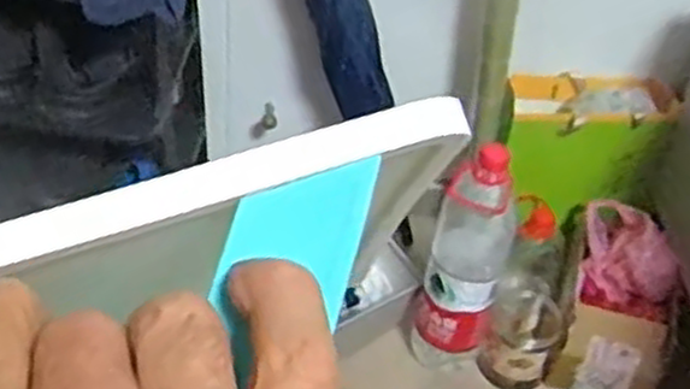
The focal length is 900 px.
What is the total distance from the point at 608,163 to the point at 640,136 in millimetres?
50

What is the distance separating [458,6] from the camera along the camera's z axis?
1060 millimetres

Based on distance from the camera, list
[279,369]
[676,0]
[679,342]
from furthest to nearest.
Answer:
[676,0], [679,342], [279,369]

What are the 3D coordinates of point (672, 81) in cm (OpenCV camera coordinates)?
(38.1, -13.2, 105.4)

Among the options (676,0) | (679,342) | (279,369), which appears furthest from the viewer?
(676,0)

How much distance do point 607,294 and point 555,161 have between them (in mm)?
179

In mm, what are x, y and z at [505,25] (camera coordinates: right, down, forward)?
(188, -198, 1058)

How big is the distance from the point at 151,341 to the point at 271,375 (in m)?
0.025

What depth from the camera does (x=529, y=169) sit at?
3.852 ft

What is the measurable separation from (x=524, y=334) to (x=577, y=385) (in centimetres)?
10.0

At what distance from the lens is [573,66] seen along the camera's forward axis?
1179mm

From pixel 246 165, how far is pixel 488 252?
31.07 inches

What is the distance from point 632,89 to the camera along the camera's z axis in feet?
3.575

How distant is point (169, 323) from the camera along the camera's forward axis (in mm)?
177

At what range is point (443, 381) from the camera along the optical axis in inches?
42.36

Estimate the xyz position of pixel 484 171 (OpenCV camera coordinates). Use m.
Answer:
(0.142, -0.023, 0.915)

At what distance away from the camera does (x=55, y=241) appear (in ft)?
0.691

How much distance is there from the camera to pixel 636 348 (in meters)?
1.030

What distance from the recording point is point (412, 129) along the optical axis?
22.8cm

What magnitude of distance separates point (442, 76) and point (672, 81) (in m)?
0.266

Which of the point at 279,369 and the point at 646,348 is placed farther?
the point at 646,348

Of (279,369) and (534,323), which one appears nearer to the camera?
(279,369)

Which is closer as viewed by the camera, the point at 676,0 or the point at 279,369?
the point at 279,369
